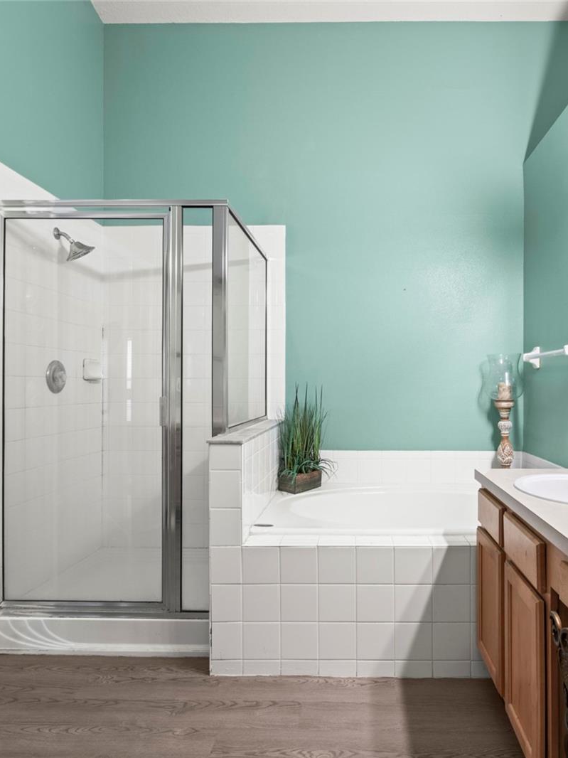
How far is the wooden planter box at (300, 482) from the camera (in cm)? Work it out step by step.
Opposite edges: (277, 485), (322, 480)
Physical size ≈ 22.7 cm
Apparent size = sqrt((322 - 277)^2 + (485 - 480)^2) = 45 px
Focal length ≈ 540 px
Depth = focal length * physical size / apparent size = 540 * 22.7 / 45 = 272.4 cm
